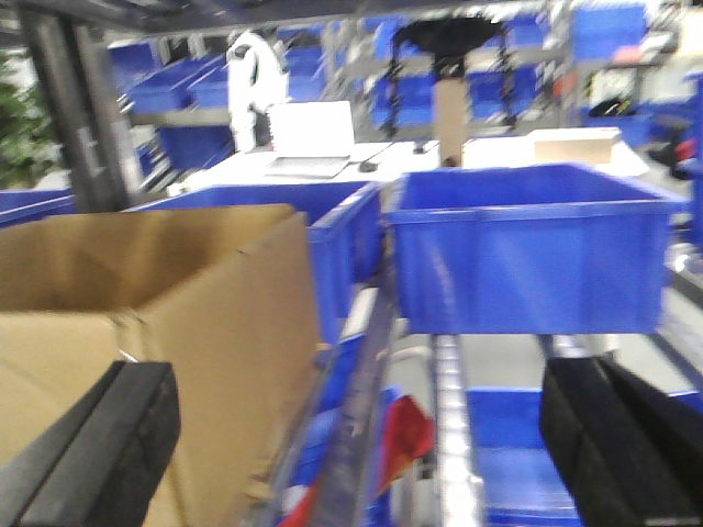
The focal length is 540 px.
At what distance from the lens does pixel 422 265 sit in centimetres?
70.6

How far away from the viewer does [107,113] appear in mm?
922

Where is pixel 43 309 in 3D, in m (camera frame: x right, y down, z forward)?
(-0.357, 0.073, 0.637)

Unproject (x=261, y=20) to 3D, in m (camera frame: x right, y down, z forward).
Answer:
(-0.148, -0.380, 0.915)

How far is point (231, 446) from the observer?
1.214 ft

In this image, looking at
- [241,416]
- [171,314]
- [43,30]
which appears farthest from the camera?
[43,30]

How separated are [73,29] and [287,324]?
677 millimetres

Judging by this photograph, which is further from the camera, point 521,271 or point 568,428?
point 521,271

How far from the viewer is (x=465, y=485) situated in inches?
18.30

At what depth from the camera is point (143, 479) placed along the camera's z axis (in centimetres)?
9.9

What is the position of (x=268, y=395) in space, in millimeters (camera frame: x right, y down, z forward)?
(-67, 123, 448)

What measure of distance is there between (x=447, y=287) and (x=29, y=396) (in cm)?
50.2

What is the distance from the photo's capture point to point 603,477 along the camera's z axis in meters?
0.09

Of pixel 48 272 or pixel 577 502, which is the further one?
pixel 48 272

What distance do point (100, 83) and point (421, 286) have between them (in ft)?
2.08

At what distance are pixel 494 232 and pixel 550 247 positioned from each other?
6.7 centimetres

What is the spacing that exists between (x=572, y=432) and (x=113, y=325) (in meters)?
0.26

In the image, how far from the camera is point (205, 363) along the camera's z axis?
0.34 metres

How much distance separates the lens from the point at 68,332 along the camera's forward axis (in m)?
0.30

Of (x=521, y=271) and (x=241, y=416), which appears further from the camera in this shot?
(x=521, y=271)

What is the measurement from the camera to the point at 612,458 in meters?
0.09

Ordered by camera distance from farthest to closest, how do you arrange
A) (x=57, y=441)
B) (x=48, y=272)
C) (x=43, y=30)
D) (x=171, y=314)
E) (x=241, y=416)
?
(x=43, y=30)
(x=48, y=272)
(x=241, y=416)
(x=171, y=314)
(x=57, y=441)

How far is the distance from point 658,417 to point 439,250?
603 mm
